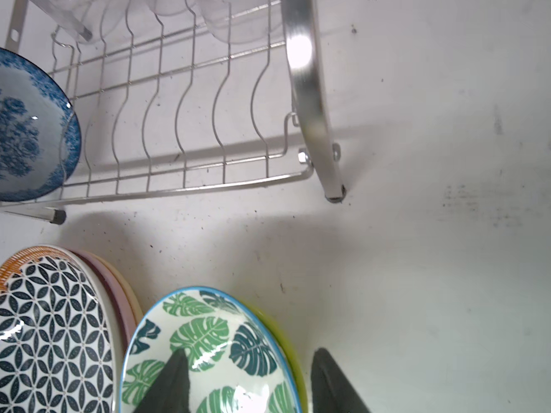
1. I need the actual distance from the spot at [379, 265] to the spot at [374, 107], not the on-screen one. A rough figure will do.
Roughly 12 cm
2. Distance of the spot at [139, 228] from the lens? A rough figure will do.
Roughly 27 cm
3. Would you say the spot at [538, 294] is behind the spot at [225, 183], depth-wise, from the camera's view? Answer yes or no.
No
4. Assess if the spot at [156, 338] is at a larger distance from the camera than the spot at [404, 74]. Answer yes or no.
No
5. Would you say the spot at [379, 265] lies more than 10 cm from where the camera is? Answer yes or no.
Yes
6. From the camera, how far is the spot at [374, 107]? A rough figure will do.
Roughly 23 cm
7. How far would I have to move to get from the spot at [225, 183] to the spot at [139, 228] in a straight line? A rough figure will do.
Roughly 10 cm
